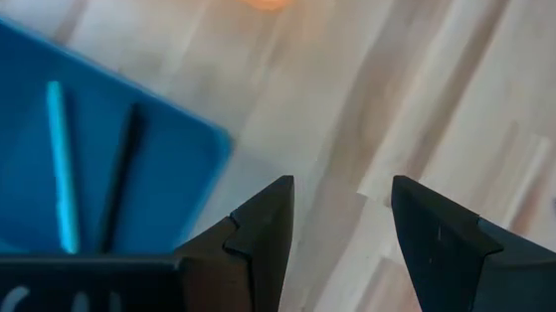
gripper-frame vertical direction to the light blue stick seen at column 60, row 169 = down
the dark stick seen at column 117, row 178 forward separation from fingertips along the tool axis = 5.4 inches
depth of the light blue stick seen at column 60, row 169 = 10.2 inches
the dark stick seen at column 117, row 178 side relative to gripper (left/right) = left
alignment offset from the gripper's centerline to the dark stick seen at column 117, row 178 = left by 6.9 inches, then down by 2.6 inches
